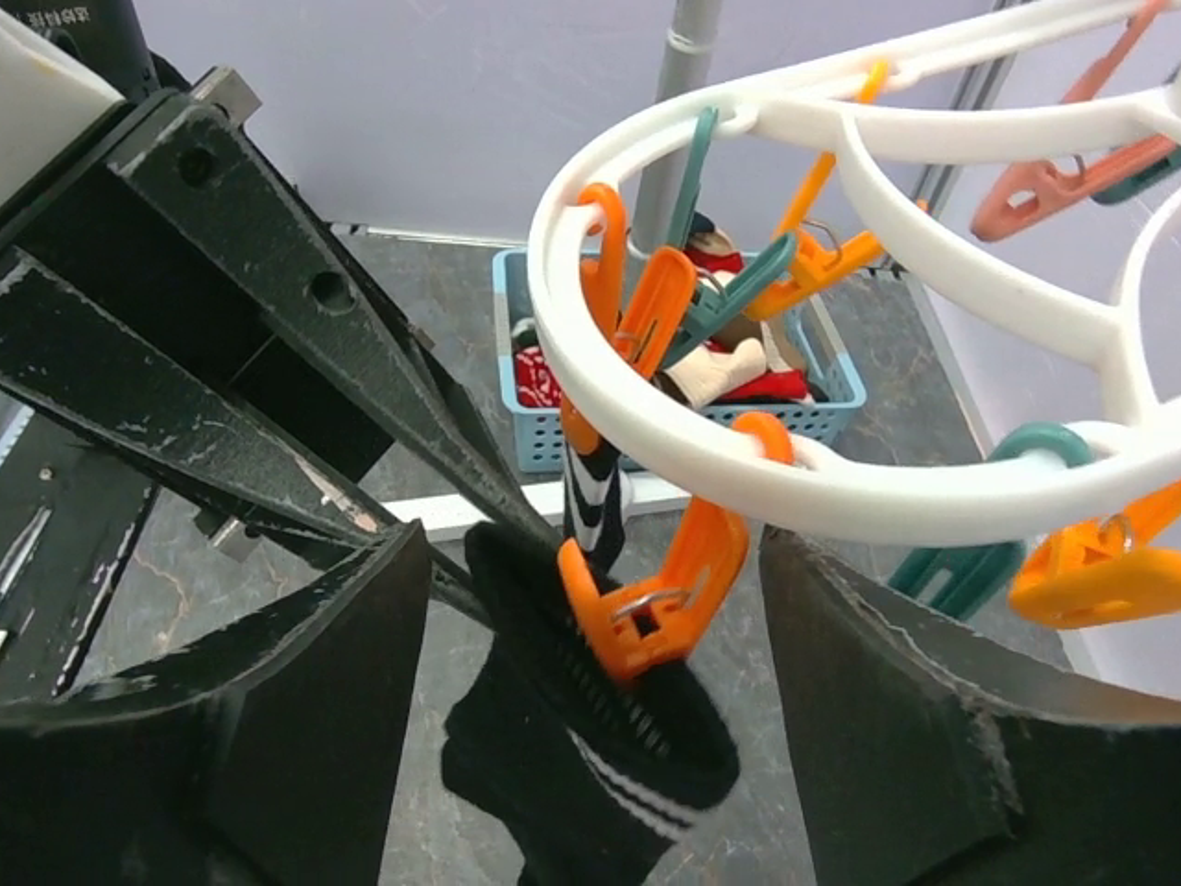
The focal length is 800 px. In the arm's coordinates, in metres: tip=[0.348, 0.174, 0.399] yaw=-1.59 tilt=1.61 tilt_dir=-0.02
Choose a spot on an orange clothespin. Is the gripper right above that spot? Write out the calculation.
Orange clothespin: pixel (657, 602)
Where the gripper would land: (594, 535)
Offset right in the image ≈ 0.013 m
Offset up in the image ≈ -0.008 m
Image right, in the arm's axes = (cos(yaw), sin(yaw)) = (cos(-1.59), sin(-1.59)) = (-0.019, -1.000)
Image up, in the arm's axes = (-sin(yaw), cos(yaw)) = (1.000, -0.019)
Move = offset right * image right + offset up * image up = 0.013 * (-0.019, -1.000) + (-0.008) * (1.000, -0.019) = (-0.008, -0.013) m
Target = tip + move = (0.348, 0.174) + (-0.008, -0.013) = (0.340, 0.161) m
Length of the move = sqrt((-0.008)^2 + (-0.013)^2) = 0.015 m
Lined up (within 0.02 m)? 0.015 < 0.02, so yes
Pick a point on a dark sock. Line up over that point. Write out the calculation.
Dark sock: pixel (600, 741)
Where the gripper would land: (594, 535)
Offset right in the image ≈ 0.006 m
Offset up in the image ≈ -0.023 m
Image right, in the arm's axes = (cos(yaw), sin(yaw)) = (cos(-1.59), sin(-1.59)) = (-0.019, -1.000)
Image up, in the arm's axes = (-sin(yaw), cos(yaw)) = (1.000, -0.019)
Move = offset right * image right + offset up * image up = 0.006 * (-0.019, -1.000) + (-0.023) * (1.000, -0.019) = (-0.023, -0.006) m
Target = tip + move = (0.348, 0.174) + (-0.023, -0.006) = (0.325, 0.168) m
Length of the move = sqrt((-0.023)^2 + (-0.006)^2) = 0.024 m
Lined up already (within 0.02 m)? 0.024 >= 0.02, so no
